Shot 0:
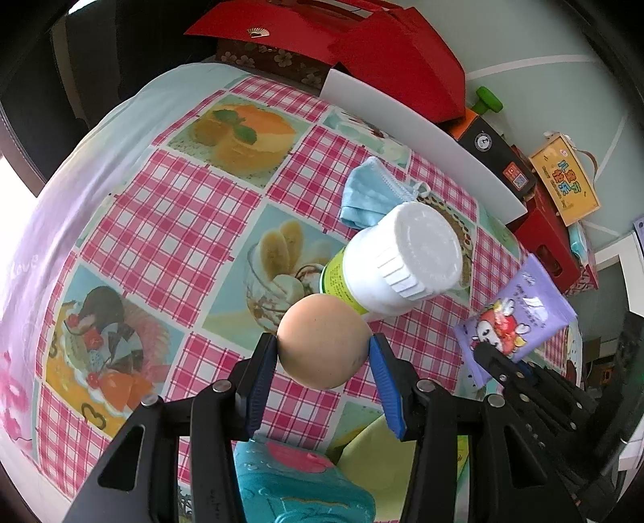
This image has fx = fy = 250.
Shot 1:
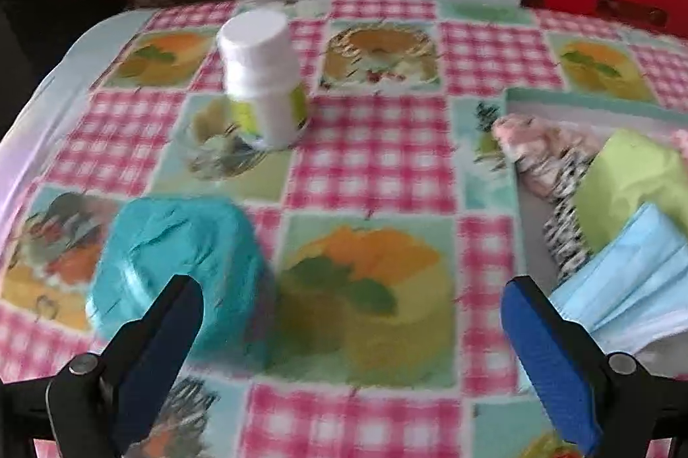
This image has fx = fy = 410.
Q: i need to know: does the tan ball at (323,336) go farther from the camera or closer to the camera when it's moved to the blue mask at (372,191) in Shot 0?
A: farther
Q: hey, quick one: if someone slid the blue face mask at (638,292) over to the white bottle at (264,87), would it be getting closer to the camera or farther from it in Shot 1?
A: farther
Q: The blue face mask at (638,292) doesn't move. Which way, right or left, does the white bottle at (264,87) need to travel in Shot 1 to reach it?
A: right
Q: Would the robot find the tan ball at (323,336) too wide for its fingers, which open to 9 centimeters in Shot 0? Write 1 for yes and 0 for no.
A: 0
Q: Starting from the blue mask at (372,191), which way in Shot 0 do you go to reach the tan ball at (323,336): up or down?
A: down
